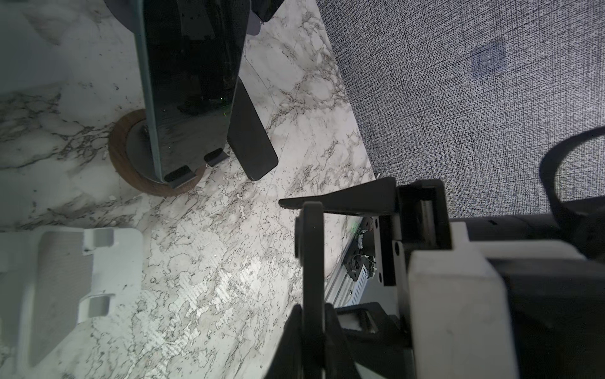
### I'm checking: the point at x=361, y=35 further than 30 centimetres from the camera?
Yes

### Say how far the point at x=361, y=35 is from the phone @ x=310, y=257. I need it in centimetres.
71.7 centimetres

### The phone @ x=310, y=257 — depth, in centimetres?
8.3 centimetres

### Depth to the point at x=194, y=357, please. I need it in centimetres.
24.7 centimetres

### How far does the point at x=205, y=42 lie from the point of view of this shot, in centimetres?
13.6 centimetres

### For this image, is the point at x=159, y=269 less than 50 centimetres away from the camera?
Yes

